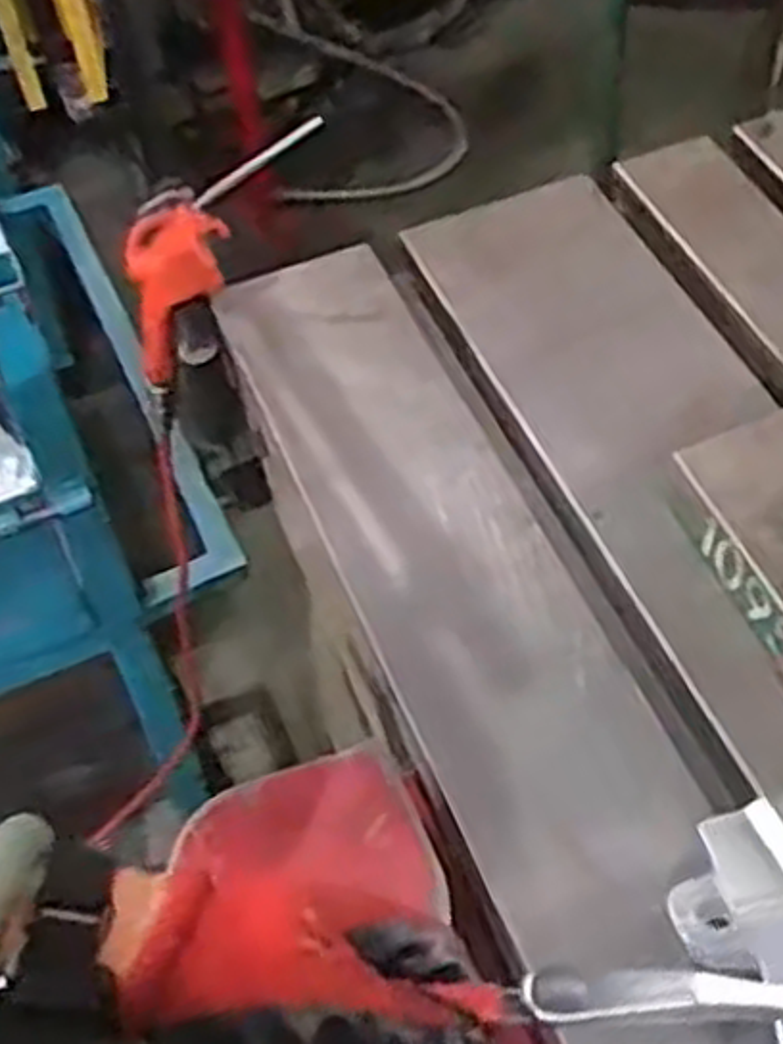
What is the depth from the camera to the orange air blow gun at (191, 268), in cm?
78.7
